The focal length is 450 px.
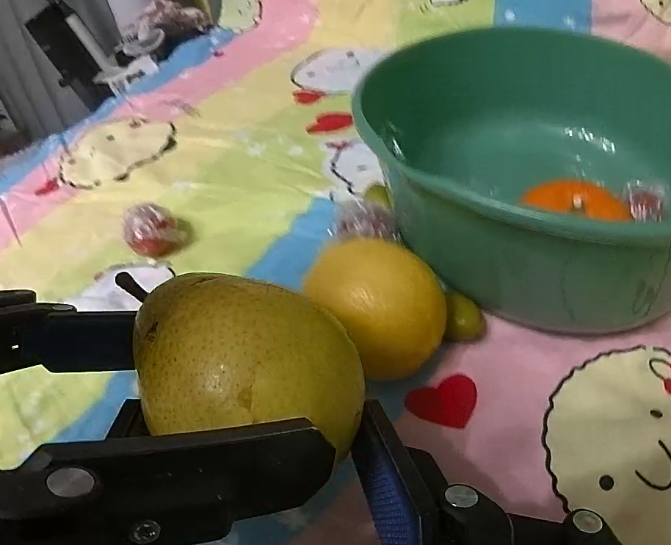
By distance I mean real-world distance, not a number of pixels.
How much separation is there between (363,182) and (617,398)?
199mm

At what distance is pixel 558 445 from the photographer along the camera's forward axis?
0.141 m

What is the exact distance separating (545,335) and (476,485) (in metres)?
0.074

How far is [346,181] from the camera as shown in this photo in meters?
0.293

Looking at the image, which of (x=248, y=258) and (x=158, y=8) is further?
(x=158, y=8)

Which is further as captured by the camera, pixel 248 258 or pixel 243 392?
pixel 248 258

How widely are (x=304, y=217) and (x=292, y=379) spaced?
0.190 metres

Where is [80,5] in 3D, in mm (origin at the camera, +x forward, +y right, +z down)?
(1255, -877, -1007)

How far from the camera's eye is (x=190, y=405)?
84 millimetres

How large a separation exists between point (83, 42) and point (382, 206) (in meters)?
1.408

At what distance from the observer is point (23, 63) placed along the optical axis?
1.529 metres

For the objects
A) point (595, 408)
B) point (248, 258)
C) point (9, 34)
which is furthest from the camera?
point (9, 34)

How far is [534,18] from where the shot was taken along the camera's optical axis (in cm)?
42.6

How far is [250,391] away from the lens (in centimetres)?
8.4

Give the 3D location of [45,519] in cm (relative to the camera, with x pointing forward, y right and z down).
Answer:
(4.3, -3.6, 3.2)

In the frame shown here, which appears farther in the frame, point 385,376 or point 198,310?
point 385,376

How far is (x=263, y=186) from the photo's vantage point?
0.306 metres

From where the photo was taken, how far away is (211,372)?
8.6 centimetres

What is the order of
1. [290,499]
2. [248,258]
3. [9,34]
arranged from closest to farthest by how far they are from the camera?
[290,499], [248,258], [9,34]

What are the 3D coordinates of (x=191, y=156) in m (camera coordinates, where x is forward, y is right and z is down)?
(0.368, -0.122, -0.101)

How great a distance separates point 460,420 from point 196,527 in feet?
0.401

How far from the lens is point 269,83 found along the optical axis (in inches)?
18.48

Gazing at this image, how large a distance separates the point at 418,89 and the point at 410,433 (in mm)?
197
